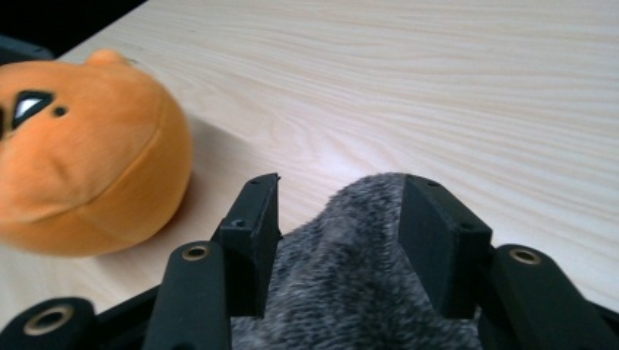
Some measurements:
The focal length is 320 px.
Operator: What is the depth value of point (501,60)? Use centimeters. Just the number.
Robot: 23.8
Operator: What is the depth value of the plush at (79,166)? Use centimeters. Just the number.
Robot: 15.6
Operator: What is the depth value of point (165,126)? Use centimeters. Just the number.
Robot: 18.8
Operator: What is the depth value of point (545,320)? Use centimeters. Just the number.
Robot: 4.8
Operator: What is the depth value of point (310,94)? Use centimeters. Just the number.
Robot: 27.5
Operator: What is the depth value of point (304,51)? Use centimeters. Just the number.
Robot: 32.1
